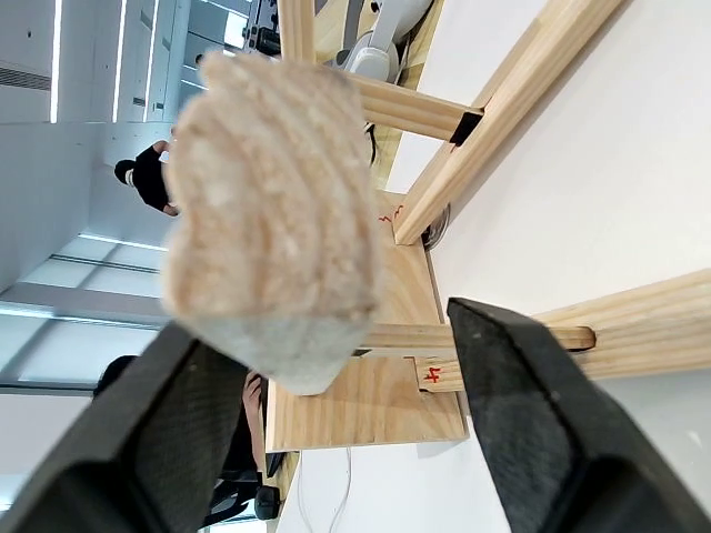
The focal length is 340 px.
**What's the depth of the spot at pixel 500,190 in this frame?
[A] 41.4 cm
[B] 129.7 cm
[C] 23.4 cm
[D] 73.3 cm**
C

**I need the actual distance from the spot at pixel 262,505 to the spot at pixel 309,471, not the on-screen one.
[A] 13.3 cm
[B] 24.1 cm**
B

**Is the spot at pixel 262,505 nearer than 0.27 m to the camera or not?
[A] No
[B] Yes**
A

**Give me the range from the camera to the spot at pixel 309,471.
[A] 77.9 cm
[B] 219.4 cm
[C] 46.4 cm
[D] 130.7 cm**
C

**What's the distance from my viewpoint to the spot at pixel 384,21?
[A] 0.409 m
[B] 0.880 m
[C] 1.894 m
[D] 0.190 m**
A

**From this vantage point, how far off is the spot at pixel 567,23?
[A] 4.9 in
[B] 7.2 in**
B

